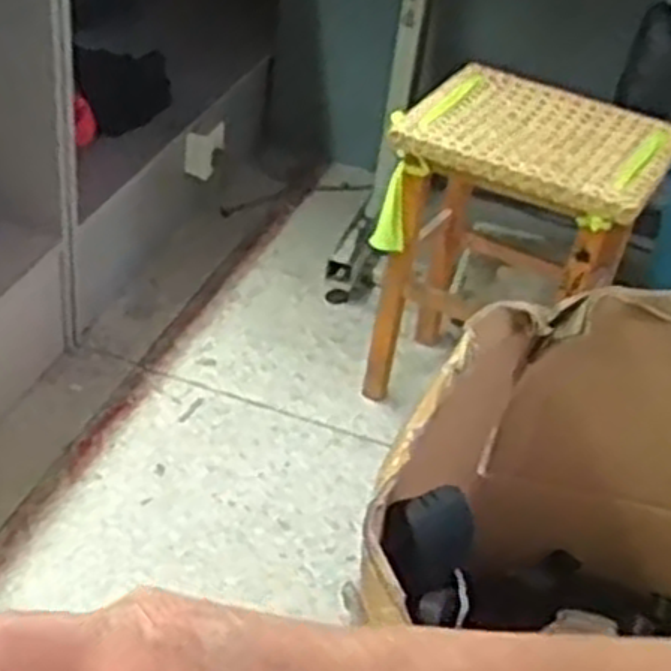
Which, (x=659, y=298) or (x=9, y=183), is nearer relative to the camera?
(x=659, y=298)

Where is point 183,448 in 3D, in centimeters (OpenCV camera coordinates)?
(-23.5, 17.5, 162.7)

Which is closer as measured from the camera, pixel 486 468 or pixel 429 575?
pixel 429 575

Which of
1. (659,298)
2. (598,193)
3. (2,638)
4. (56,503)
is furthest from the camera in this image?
(56,503)

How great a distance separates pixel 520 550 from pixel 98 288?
1.102 metres

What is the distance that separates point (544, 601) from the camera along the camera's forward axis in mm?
1083

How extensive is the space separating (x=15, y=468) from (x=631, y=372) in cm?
96.8

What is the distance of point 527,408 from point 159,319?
3.930 ft

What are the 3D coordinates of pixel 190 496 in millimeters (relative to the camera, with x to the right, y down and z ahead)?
(-213, 238, 1546)

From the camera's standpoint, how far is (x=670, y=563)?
3.655ft

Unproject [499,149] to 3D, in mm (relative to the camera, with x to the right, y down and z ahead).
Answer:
(213, -243, 1444)

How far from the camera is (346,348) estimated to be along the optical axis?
1905 millimetres

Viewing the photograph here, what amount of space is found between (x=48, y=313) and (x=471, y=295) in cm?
76.5

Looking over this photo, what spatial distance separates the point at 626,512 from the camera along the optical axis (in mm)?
1094

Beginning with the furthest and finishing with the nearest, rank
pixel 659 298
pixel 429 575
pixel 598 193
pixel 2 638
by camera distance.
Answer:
pixel 598 193, pixel 659 298, pixel 429 575, pixel 2 638

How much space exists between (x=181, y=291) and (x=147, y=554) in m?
0.801

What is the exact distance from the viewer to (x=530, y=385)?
101.6 cm

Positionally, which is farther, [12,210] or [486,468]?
[12,210]

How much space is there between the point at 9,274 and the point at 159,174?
487 millimetres

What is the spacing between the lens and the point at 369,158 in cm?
234.4

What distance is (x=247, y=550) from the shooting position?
148.6 centimetres

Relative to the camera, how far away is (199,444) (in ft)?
5.382

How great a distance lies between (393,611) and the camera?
64.6 cm
